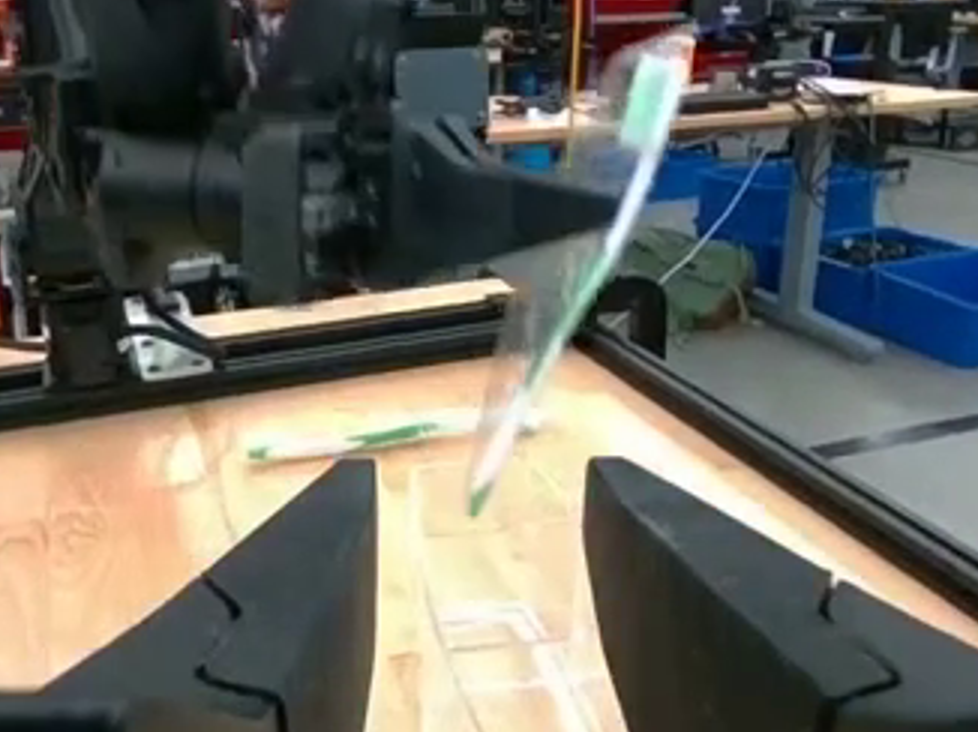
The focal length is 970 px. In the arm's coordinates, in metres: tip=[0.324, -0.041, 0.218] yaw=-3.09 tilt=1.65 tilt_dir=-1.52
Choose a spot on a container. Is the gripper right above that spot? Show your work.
Container: pixel (517, 682)
Where the gripper would land: below the picture
Offset right in the picture ≈ 0.033 m
Offset up in the picture ≈ 0.248 m
Picture right, in the arm's axes = (cos(yaw), sin(yaw)) = (cos(-3.09), sin(-3.09)) = (-0.999, -0.052)
Picture up, in the arm's axes = (-sin(yaw), cos(yaw)) = (0.052, -0.999)
Move = offset right · picture right + offset up · picture up = 0.033 · (-0.999, -0.052) + 0.248 · (0.052, -0.999) = (-0.020, -0.249) m
Target = tip + move = (0.324, -0.041) + (-0.020, -0.249) = (0.304, -0.290) m
Length of the move = √((-0.020)² + (-0.249)²) = 0.250 m
Lined up (within 0.02 m)? 0.250 ≥ 0.02, so no
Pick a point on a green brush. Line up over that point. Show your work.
Green brush: pixel (616, 244)
Where the gripper would land: below the picture
Offset right in the picture ≈ 0.069 m
Offset up in the picture ≈ 0.235 m
Picture right, in the arm's axes = (cos(yaw), sin(yaw)) = (cos(-3.09), sin(-3.09)) = (-0.999, -0.052)
Picture up, in the arm's axes = (-sin(yaw), cos(yaw)) = (0.052, -0.999)
Move = offset right · picture right + offset up · picture up = 0.069 · (-0.999, -0.052) + 0.235 · (0.052, -0.999) = (-0.057, -0.238) m
Target = tip + move = (0.324, -0.041) + (-0.057, -0.238) = (0.267, -0.279) m
Length of the move = √((-0.057)² + (-0.238)²) = 0.245 m
Already lined up (within 0.02 m)? 0.245 ≥ 0.02, so no
